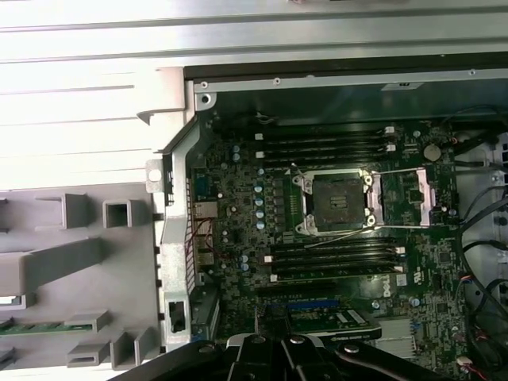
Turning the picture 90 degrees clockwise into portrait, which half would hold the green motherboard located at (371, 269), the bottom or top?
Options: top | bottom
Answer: bottom
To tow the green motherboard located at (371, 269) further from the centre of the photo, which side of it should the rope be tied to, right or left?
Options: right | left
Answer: right
